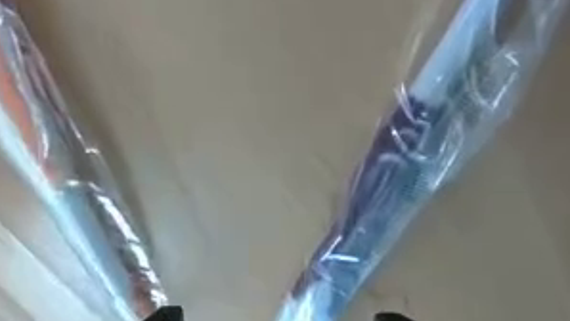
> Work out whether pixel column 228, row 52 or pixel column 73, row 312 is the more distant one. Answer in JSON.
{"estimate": "pixel column 73, row 312"}
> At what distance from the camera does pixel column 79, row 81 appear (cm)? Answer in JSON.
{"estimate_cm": 13.5}
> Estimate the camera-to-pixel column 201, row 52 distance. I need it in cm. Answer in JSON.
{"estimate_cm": 12.5}
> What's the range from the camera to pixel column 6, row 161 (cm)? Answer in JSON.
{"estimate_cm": 15.6}
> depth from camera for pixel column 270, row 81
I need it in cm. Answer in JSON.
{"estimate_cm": 12.5}
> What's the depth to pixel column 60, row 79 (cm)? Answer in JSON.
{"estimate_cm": 13.6}
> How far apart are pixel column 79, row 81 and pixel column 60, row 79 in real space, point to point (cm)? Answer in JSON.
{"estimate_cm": 0.5}
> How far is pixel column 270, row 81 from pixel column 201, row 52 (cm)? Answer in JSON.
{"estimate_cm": 1.5}
